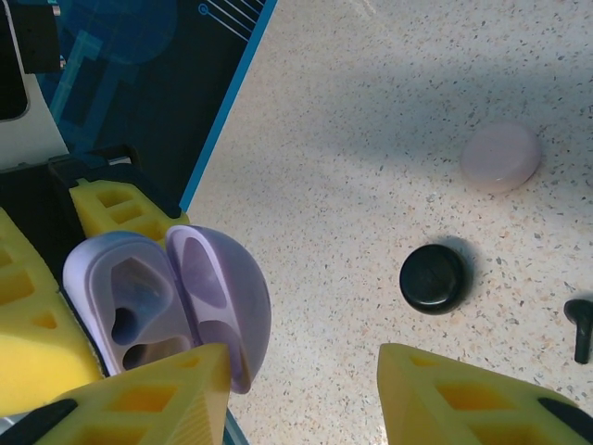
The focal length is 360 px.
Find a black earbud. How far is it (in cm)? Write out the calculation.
Position in the image: (577, 314)
Edge pixels: (578, 298), (578, 362)
Span in the image = 362 − 298 = 64 px
True span ≈ 3.3 cm
Distance from the camera = focal length × true span ÷ span in the image = 360 × 3.3 ÷ 64 = 18.6 cm
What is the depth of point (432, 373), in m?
0.072
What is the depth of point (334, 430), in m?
0.287
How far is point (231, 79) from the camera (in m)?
0.705
